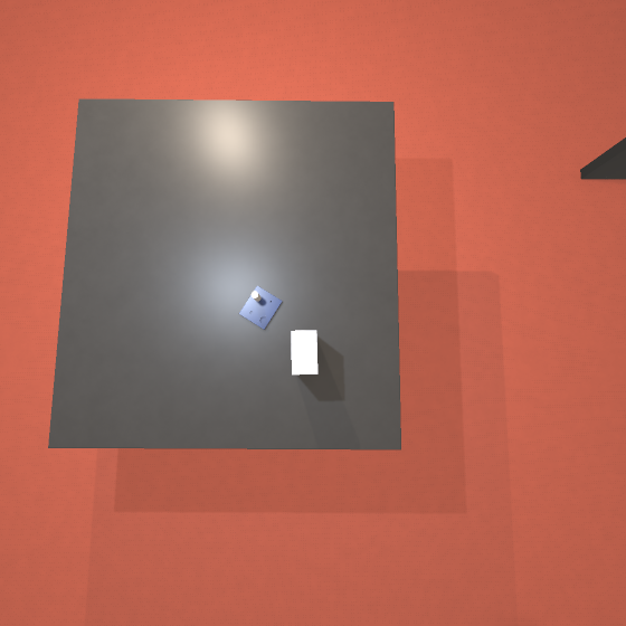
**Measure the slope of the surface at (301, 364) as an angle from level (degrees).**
0

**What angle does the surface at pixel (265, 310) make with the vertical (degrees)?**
90

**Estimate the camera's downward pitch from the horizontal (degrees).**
83

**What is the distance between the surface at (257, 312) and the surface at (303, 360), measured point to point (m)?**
0.264

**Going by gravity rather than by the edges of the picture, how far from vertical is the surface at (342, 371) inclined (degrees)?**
90

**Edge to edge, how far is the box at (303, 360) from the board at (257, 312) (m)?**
0.084

